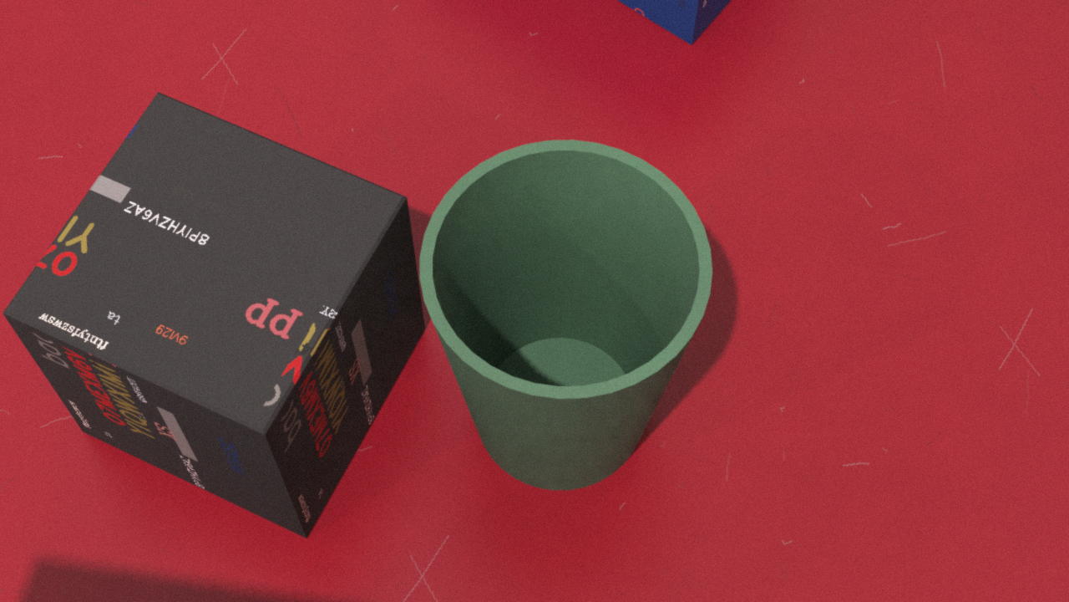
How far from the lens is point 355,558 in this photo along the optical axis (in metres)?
0.424

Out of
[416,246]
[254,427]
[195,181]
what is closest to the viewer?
[254,427]

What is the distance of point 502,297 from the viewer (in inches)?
16.58

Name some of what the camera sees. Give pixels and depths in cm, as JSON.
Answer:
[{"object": "cup", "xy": [564, 303], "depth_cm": 43.4}]

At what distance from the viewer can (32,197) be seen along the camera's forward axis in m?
0.474

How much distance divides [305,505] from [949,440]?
179mm

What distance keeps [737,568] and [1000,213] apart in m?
0.139

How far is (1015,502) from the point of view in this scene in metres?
0.431

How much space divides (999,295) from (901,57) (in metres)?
0.087

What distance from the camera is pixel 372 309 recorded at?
0.398 m

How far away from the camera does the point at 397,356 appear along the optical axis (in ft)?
1.434

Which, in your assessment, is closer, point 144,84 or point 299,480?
point 299,480

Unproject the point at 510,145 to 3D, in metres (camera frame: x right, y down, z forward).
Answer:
(-0.007, -0.048, 0.483)

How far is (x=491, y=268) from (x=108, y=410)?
0.105 meters

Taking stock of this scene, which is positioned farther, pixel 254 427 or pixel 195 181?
pixel 195 181

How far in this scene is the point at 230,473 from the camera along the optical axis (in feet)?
1.323

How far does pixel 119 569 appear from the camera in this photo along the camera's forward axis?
422 millimetres

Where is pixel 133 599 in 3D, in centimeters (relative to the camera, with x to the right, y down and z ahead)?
(-10.7, 7.9, 41.9)
